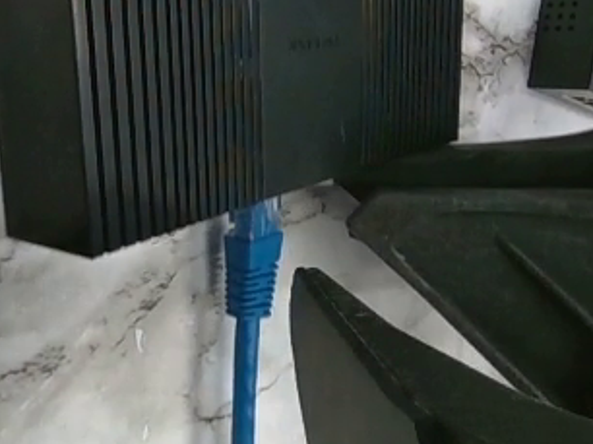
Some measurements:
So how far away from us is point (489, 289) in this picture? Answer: 199 millimetres
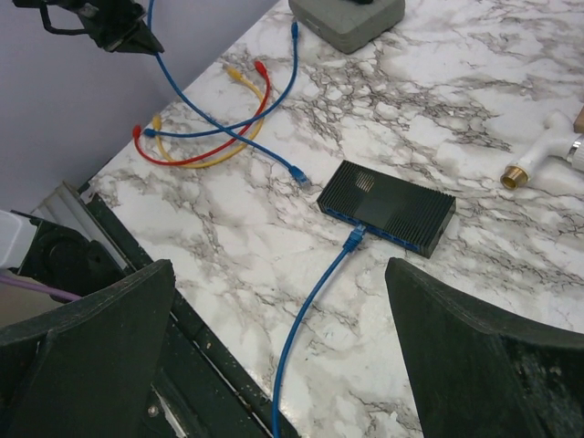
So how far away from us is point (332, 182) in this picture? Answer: 431 millimetres
